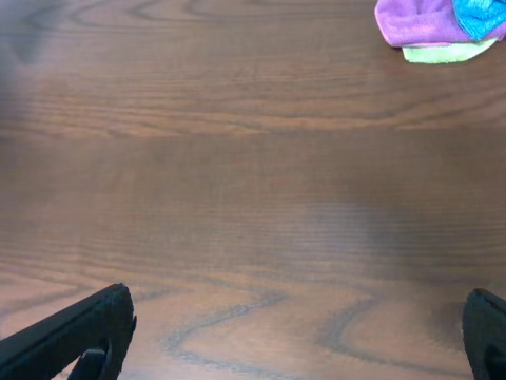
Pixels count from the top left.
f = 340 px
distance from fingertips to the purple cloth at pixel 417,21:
40 cm
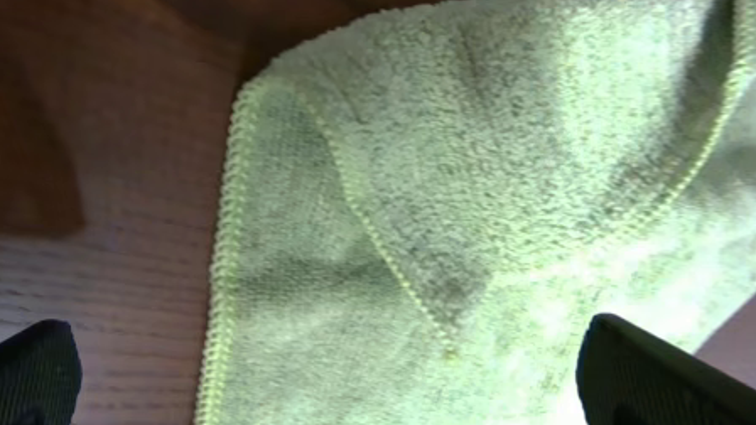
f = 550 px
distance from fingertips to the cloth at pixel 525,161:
10 cm
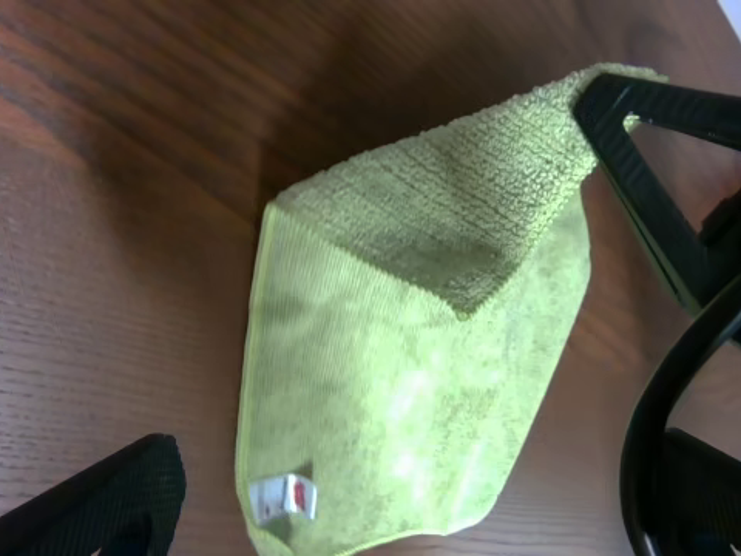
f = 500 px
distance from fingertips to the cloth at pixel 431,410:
21 cm
